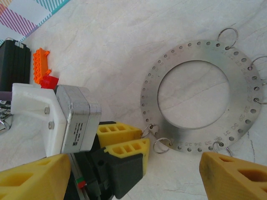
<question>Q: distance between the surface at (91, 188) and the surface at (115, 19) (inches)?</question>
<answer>around 11.4 in</answer>
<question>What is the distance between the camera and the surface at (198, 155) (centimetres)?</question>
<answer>around 18.2 cm</answer>
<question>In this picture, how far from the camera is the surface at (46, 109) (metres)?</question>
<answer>around 0.123 m</answer>
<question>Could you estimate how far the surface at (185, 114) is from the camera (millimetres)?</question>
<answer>around 201 mm</answer>
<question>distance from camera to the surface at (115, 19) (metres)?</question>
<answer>around 0.313 m</answer>
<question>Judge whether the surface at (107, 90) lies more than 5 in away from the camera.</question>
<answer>yes</answer>
